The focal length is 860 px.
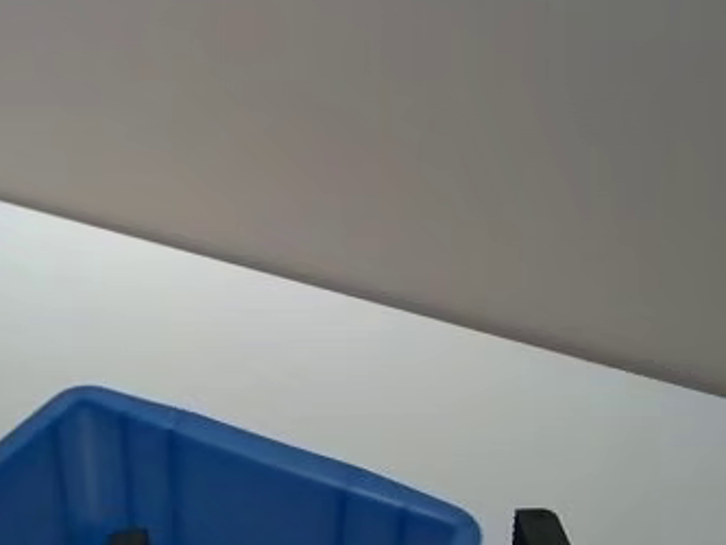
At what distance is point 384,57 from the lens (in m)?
0.510

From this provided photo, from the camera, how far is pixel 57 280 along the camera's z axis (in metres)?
0.564

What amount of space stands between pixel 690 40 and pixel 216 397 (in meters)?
0.306

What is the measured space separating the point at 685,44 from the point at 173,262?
347 mm

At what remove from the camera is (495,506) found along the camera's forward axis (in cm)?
40.7

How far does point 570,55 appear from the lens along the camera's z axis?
47.2 centimetres

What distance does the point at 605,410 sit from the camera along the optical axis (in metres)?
0.486

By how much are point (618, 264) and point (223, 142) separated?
0.862 feet

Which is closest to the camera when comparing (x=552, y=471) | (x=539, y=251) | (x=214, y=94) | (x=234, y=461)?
(x=234, y=461)

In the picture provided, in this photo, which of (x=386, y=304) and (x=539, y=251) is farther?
(x=386, y=304)

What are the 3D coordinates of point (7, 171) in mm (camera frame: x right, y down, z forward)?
(-278, -79, 660)

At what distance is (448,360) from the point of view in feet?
1.699

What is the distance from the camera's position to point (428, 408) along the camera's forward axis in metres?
0.473

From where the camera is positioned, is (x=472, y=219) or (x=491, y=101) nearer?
(x=491, y=101)

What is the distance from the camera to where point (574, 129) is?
48.6 cm

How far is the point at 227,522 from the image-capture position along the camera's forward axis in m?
0.335

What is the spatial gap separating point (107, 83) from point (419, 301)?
0.261 meters

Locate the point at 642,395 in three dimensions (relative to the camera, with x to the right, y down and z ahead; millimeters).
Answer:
(161, 72, 502)

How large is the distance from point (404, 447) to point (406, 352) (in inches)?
3.63

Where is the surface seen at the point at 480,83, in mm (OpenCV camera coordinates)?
(66, -106, 496)

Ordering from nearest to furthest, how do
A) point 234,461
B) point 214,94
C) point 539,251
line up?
point 234,461 < point 539,251 < point 214,94

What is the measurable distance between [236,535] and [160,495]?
3.7cm

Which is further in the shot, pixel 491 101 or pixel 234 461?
pixel 491 101
